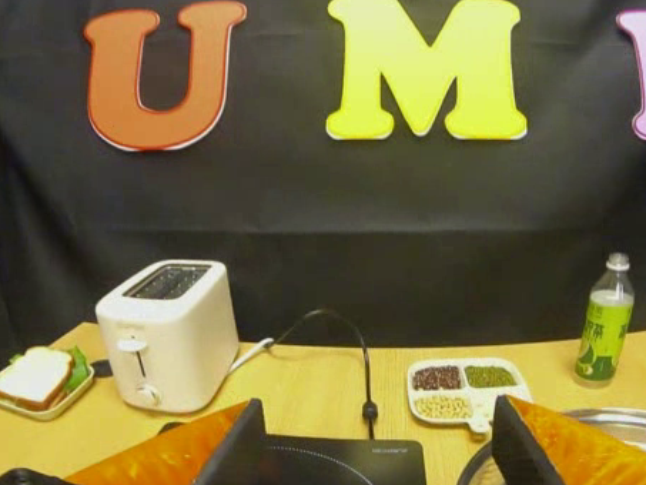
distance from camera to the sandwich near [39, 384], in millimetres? Close to 480 mm.
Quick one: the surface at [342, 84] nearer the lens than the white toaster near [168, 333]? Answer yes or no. No.
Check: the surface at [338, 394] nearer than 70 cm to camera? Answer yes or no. Yes.
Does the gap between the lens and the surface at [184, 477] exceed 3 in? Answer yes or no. Yes.
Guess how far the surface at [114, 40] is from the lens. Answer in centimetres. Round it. 72 cm.
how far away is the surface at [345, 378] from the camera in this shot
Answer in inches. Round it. Approximately 24 in.
